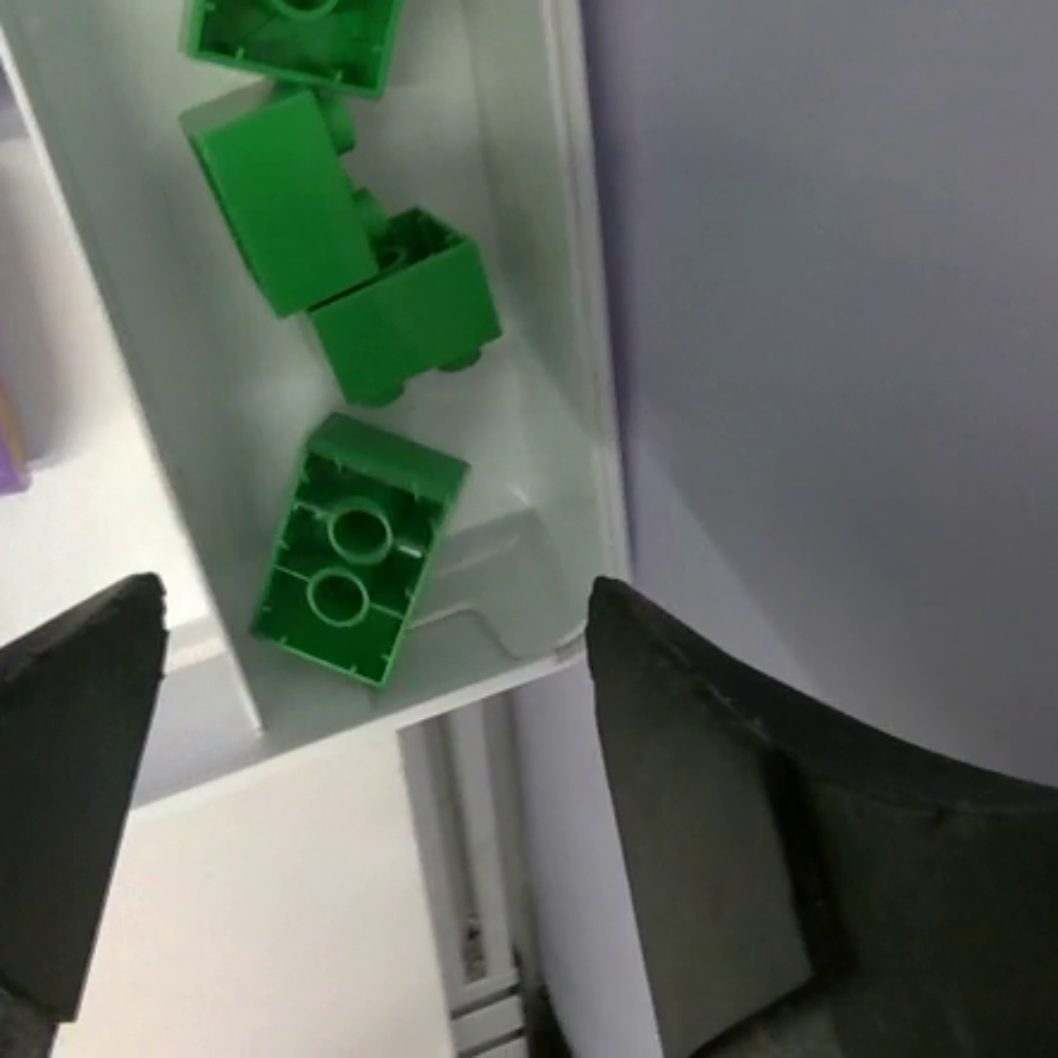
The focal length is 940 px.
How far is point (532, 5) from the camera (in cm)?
14.6
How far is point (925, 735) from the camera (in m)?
0.118
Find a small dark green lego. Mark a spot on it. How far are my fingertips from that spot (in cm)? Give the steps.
Where the fingertips would meet: at (371, 597), depth ≈ 14.9 cm
Small dark green lego: at (372, 496), depth ≈ 18.3 cm
Ahead = object depth − fingertip depth = 18.3 − 14.9 = 3.4 cm
Right of the fingertips ≈ -0.1 cm
Down from the fingertips ≈ -1.5 cm
Distance = √(ahead² + right² + down²) = √(3.4² + (-0.1)² + (-1.5)²) = 3.7 cm
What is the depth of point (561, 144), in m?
0.153
